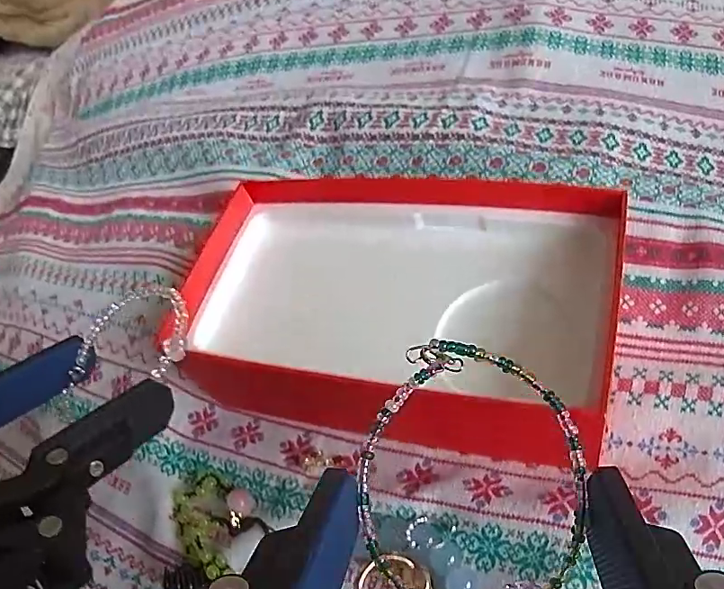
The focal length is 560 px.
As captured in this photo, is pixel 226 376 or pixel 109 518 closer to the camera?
pixel 226 376

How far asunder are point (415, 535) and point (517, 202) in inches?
5.59

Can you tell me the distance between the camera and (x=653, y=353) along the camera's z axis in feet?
0.72

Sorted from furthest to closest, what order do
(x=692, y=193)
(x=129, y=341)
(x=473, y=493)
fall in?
(x=129, y=341) > (x=692, y=193) > (x=473, y=493)

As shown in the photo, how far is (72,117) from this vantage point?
612mm

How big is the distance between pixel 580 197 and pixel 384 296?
0.09m

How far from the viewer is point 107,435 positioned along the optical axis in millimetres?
152

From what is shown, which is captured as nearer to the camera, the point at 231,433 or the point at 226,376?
the point at 226,376

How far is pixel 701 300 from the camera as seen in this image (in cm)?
22.1

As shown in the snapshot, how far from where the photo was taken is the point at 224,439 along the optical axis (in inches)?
9.89

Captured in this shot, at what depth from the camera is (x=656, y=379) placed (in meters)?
0.21

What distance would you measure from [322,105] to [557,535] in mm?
288

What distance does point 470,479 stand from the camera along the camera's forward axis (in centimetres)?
20.8

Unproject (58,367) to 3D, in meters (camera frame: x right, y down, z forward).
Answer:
(-0.124, 0.026, 0.197)

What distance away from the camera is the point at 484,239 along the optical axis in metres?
0.22

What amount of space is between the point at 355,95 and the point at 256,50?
6.15 inches

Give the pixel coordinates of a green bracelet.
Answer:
(481, 359)

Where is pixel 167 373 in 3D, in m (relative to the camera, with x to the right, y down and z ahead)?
(-0.103, 0.039, 0.276)
